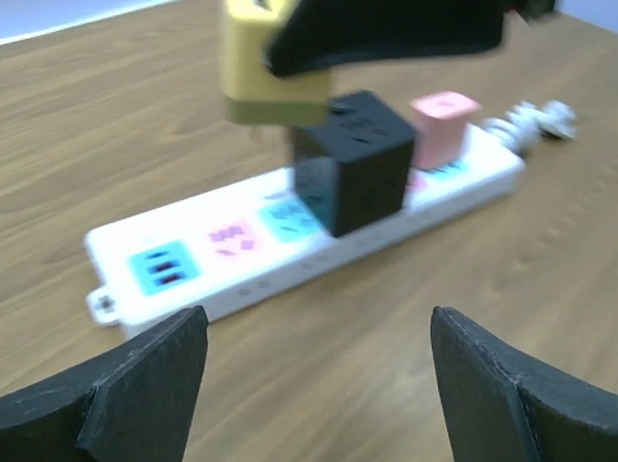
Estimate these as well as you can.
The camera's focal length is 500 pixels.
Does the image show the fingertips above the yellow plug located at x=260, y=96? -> No.
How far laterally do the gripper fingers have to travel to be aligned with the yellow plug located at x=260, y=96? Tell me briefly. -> Maybe 23 millimeters left.
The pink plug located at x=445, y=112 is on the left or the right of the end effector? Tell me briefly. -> Right for the pink plug located at x=445, y=112.
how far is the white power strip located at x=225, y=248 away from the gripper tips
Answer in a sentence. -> That's about 162 millimeters.
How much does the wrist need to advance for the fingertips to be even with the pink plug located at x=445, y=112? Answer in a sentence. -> I'd say 206 millimeters.
